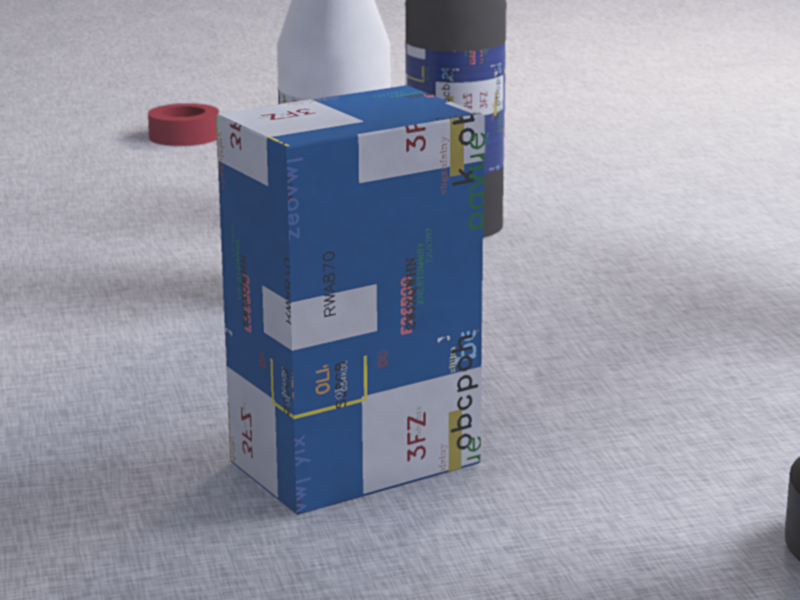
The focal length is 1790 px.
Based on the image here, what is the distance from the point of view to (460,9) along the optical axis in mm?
1023

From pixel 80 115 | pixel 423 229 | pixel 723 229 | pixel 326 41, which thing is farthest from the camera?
pixel 80 115

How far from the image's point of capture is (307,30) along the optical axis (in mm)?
920

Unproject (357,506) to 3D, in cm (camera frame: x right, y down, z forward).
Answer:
(-1.8, 8.6, 74.6)

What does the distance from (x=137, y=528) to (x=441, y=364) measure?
0.470 ft

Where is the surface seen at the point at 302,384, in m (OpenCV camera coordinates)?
(-0.039, 0.034, 0.720)

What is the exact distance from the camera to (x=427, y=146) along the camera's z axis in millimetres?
718

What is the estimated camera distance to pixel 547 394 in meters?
0.855

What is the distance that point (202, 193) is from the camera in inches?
45.85

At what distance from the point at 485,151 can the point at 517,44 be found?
544 mm

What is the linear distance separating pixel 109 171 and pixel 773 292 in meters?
0.470

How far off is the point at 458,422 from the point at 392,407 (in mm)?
37

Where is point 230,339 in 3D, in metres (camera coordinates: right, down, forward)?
(-0.072, 0.017, 0.760)

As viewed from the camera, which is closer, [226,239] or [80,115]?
[226,239]

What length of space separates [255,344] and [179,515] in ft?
0.254

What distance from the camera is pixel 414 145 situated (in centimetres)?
71.4

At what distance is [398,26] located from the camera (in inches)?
65.18

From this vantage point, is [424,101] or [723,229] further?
[723,229]

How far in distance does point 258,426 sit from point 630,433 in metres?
0.175

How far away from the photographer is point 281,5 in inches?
68.97

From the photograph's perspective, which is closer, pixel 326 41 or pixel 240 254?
pixel 240 254

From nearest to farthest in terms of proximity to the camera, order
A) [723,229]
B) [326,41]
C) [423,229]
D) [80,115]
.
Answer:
[423,229], [326,41], [723,229], [80,115]

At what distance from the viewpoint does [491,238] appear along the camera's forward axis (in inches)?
42.33
